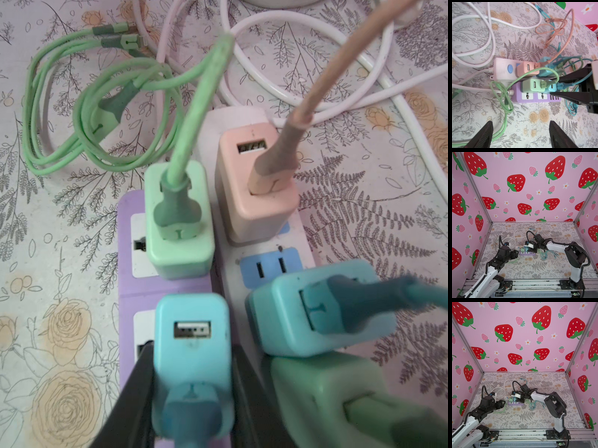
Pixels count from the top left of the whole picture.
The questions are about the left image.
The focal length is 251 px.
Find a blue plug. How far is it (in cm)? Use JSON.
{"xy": [192, 333], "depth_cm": 8.3}
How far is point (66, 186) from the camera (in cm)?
18.1
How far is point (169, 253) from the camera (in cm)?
9.1
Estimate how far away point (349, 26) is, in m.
0.237
